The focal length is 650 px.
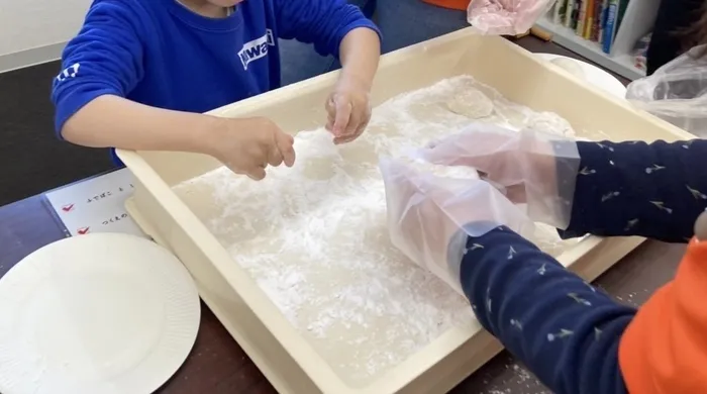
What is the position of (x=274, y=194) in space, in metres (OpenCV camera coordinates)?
(-0.08, 0.00, 0.67)

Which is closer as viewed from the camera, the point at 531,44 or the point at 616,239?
the point at 616,239

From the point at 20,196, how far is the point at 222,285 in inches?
44.5

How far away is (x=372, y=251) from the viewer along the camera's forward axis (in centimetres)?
62

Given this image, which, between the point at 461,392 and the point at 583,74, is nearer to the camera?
the point at 461,392

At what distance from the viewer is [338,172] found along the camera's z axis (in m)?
0.71

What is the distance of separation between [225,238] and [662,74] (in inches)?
22.9

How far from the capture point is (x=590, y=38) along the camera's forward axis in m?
1.26

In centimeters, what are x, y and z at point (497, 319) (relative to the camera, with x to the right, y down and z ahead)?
(10, 9, 45)

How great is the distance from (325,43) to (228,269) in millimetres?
448

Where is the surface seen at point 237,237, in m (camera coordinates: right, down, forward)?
(-0.11, 0.04, 0.62)

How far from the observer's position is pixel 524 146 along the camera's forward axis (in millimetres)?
625

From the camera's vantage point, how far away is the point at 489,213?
53 centimetres

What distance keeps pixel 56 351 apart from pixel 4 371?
35 millimetres

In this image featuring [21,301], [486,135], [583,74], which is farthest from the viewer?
[583,74]

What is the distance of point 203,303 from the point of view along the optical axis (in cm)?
54

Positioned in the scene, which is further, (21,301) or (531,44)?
(531,44)

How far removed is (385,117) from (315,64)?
0.27 metres

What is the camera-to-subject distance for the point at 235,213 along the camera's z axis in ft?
2.12

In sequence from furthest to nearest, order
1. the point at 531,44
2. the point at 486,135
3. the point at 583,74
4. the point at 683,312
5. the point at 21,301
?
the point at 531,44 → the point at 583,74 → the point at 486,135 → the point at 21,301 → the point at 683,312

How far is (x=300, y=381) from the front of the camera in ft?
1.50

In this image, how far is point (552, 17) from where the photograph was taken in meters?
1.29

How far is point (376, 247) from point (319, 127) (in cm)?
19
